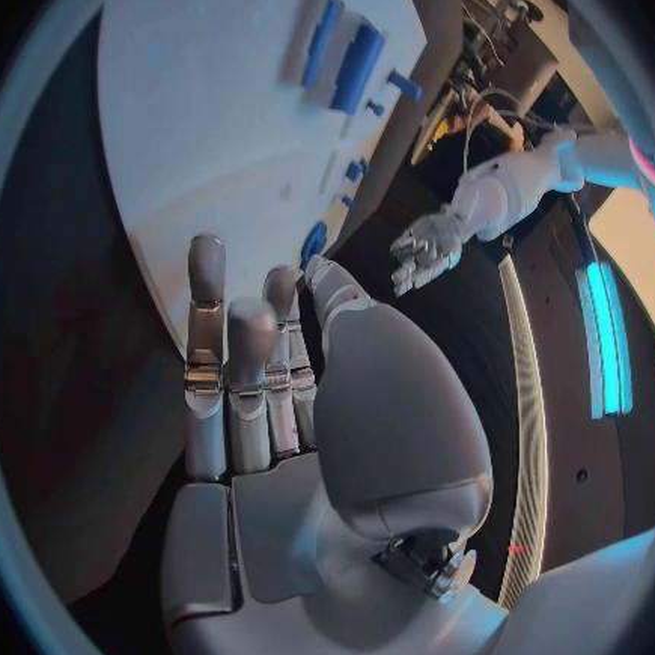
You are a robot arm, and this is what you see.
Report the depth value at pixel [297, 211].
roughly 0.228 m
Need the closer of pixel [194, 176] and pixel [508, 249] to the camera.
pixel [194, 176]
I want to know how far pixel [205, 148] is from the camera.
roughly 0.085 m
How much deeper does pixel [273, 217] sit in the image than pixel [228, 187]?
roughly 0.073 m
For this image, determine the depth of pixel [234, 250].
roughly 0.163 m
